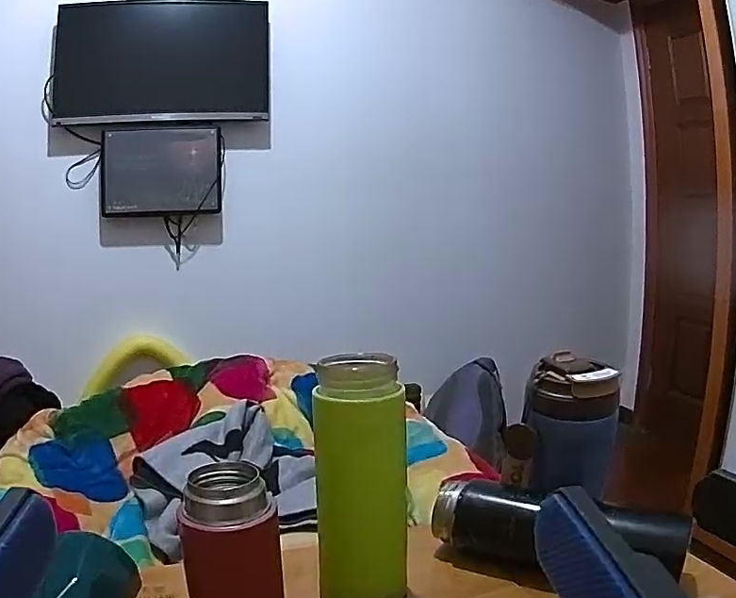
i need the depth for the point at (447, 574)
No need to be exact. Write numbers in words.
forty-two centimetres
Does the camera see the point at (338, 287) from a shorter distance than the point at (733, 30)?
nope
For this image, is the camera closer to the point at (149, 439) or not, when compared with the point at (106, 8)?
yep
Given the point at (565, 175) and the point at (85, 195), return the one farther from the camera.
the point at (565, 175)
